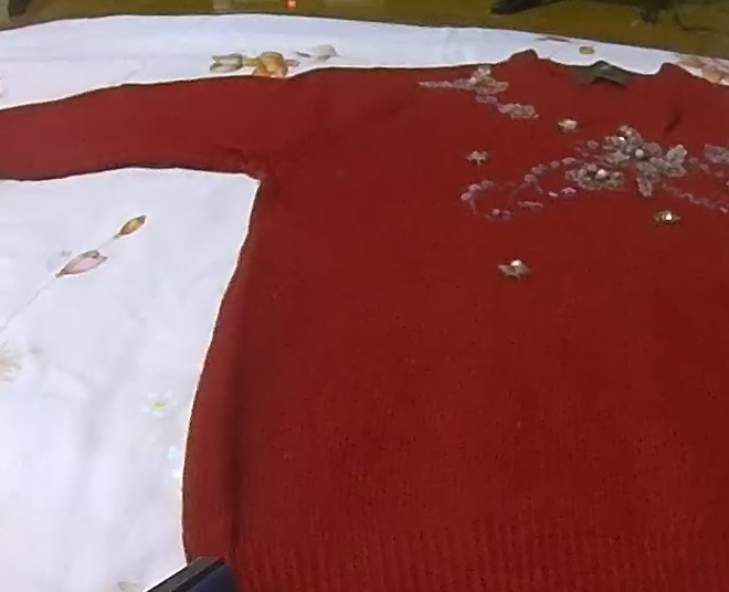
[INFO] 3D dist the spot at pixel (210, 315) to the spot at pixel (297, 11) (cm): 85.5
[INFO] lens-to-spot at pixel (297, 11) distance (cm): 113.3
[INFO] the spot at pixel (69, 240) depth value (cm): 44.4
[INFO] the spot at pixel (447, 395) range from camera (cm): 33.0
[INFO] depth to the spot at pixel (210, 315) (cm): 38.5
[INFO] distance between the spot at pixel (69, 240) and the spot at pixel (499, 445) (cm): 27.4
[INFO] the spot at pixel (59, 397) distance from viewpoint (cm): 34.0
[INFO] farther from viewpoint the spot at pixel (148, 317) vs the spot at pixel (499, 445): spot at pixel (148, 317)
